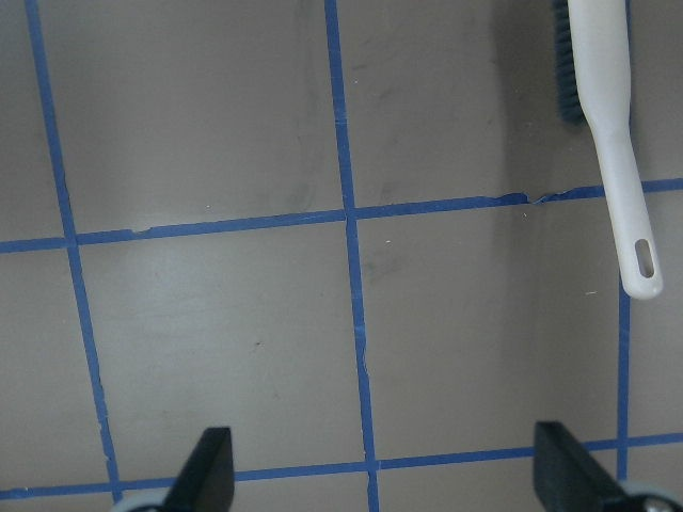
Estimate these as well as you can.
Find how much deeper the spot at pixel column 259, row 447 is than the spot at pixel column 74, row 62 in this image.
61 millimetres
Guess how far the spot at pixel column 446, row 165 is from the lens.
421 millimetres
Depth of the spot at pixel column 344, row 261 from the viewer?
436 millimetres
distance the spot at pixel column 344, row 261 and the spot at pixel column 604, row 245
229 millimetres
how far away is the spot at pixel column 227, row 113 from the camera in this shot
413 millimetres
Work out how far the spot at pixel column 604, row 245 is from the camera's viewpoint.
433 millimetres
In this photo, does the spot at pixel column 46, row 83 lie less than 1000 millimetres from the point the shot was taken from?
Yep
